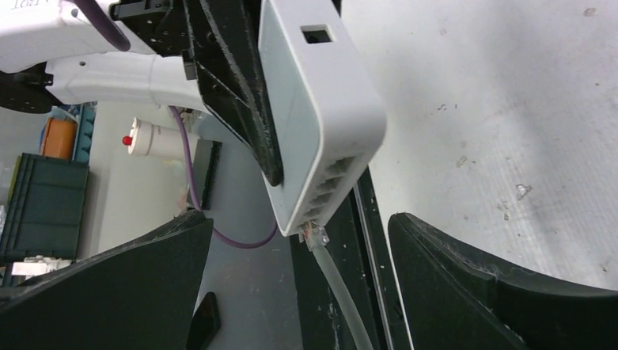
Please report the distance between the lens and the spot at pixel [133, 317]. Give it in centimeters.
8.3cm
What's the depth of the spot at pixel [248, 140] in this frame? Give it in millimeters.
176mm
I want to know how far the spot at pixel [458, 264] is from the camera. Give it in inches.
3.4in
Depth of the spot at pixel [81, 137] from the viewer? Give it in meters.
2.316m
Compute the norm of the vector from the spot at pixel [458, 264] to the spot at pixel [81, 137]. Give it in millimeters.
2758mm
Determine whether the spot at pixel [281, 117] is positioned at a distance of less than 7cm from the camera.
no
